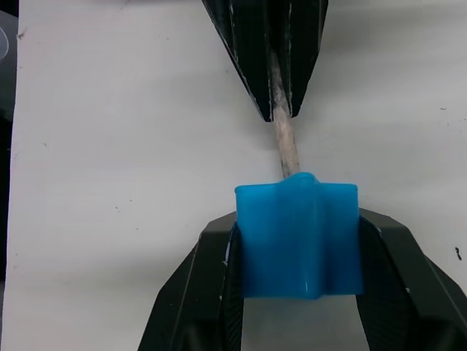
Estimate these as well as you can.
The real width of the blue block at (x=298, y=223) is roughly 0.029 m.
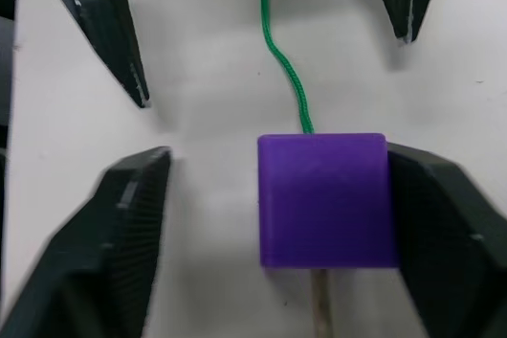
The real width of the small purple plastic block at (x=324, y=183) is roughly 0.029 m.
